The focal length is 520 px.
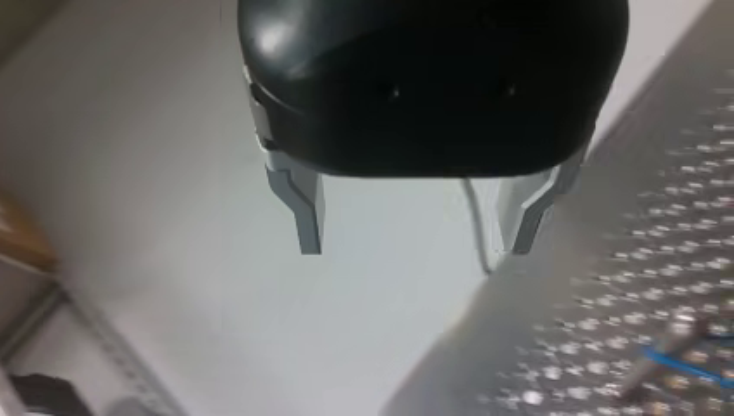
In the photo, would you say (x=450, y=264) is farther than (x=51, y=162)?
No

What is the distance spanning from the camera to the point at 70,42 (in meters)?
1.809

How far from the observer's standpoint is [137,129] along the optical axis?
153.9 centimetres

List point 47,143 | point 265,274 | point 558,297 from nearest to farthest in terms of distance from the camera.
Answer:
point 558,297, point 265,274, point 47,143

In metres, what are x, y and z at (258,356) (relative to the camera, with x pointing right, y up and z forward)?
(-0.249, -0.287, 1.148)

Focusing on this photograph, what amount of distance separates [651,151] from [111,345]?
1.251 m

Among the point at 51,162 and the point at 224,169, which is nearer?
the point at 224,169

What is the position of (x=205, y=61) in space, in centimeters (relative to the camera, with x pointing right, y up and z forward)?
(-50.2, 48.7, 157.9)

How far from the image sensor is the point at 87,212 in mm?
1456

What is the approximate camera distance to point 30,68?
1.818m

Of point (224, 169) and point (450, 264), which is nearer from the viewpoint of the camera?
point (450, 264)

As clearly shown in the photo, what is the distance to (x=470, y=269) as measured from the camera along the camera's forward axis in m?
1.092

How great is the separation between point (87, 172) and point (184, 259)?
1.568ft

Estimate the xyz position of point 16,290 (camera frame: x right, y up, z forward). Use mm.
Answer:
(-878, -162, 1298)

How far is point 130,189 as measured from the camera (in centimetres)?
144.6

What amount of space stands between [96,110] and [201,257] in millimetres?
694

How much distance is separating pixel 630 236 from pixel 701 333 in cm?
18.5

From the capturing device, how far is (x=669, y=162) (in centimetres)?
37.8

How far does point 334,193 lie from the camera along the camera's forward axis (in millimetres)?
1264

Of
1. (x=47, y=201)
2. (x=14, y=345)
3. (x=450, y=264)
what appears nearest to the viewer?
(x=450, y=264)

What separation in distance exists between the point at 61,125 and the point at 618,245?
174.1 cm

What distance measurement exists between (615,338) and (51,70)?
1986 millimetres

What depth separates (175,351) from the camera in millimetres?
1208
